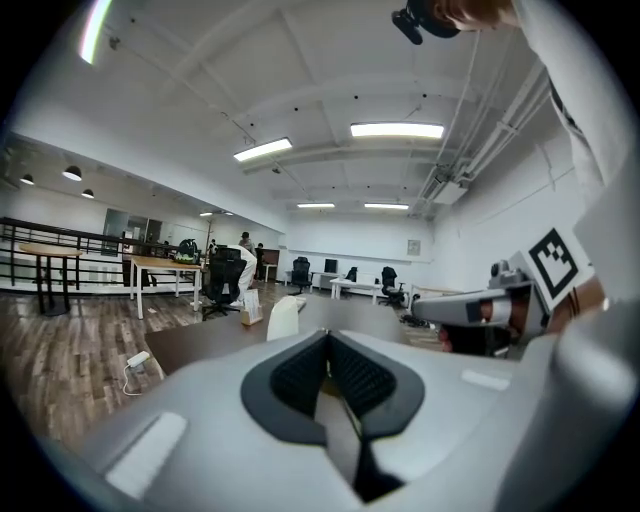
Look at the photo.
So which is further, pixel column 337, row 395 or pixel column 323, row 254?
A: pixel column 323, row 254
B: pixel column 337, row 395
A
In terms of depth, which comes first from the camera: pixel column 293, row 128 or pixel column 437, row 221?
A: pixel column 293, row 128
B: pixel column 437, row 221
A
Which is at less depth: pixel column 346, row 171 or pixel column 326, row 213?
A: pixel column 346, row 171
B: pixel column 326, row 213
A
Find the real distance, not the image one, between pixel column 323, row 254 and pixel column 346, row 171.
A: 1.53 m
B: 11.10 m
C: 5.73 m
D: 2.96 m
D
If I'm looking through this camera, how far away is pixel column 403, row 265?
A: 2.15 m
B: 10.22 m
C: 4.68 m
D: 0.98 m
C
